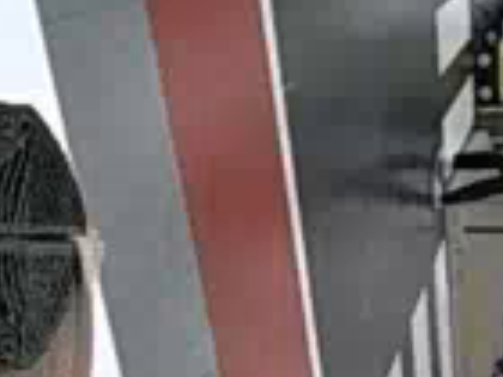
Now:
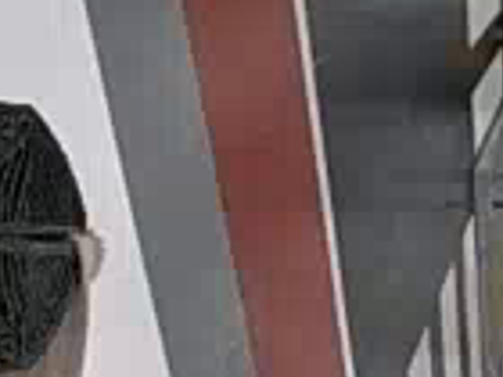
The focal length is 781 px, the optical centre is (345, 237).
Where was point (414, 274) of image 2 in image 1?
[386, 300]
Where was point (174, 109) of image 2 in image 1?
[142, 134]
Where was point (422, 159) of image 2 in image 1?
[393, 185]
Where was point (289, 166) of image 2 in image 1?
[259, 192]
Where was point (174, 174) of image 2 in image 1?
[142, 199]
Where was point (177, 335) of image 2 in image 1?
[145, 363]
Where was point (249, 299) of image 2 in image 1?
[219, 326]
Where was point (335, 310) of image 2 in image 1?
[306, 336]
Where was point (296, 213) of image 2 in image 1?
[266, 239]
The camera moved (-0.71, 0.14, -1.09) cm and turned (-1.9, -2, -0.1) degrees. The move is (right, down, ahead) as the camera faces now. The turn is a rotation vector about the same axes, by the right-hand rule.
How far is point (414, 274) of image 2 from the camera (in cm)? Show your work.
Match in image 1: (386, 300)
Lens distortion: small
With the camera's turn undone = (386, 300) rotated by (1.9, 2, 0.1) degrees = (413, 274)
Shift in x = 413 − 414 = -1 px, too small to triangulate
Depth ≈ 500.4 cm
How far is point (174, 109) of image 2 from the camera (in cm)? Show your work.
Match in image 1: (142, 134)
Lens distortion: small
With the camera's turn undone = (142, 134) rotated by (1.9, 2, 0.1) degrees = (170, 108)
Shift in x = 170 − 174 = -4 px, too small to triangulate
Depth ≈ 226.0 cm
